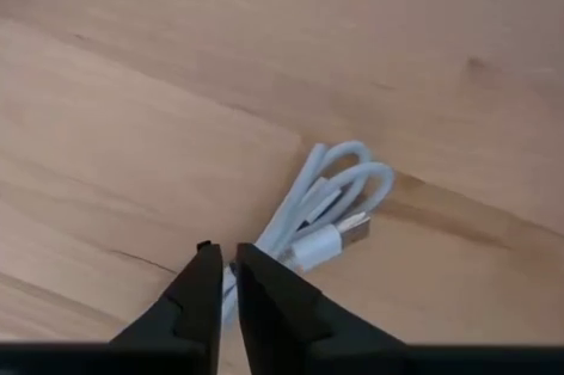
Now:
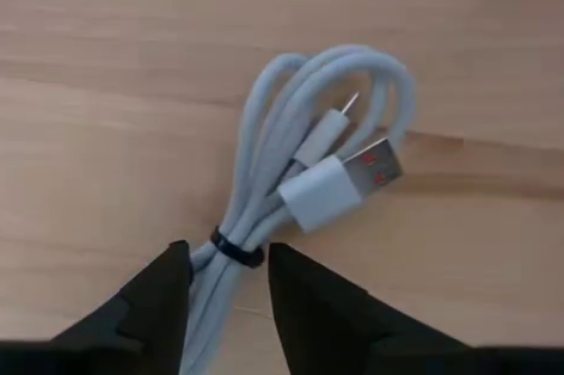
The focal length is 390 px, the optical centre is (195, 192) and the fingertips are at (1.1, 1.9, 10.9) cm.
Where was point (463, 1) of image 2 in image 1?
[446, 80]
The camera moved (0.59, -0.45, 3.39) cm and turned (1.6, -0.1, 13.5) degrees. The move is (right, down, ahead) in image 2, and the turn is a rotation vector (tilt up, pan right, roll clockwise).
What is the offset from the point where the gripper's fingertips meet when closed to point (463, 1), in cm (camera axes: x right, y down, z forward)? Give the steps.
Match in image 1: (446, 80)
Lens distortion: small
Corrected for the turn = (446, 80) rotated by (-1.6, 0.1, -13.5) degrees = (413, 37)
Disparity in x = 413 - 463 = -50 px
Pixels from centre = 413 - 195 = 218 px
Depth = (focal length · move right - pixels from centre · move ahead) / disparity = (390 · 0.59 - 218 · 3.39) / (-50) = (230.1 - 739.02) / (-50) = -508.92 / (-50) = 10.2 cm
Right of the camera = (x - centre x) · depth / focal length = (463 - 195) · 10.2 / 390 = 7.0 cm
Down from the camera = (y - centre y) · depth / focal length = (1 - 192) · 10.2 / 390 = -5.0 cm
Offset = (right, down, depth) - fingertips = (7.0, -5.0, 10.2) - (1.1, 1.9, 10.9) = (5.9, -6.9, -0.7) cm
Between the fingers? no
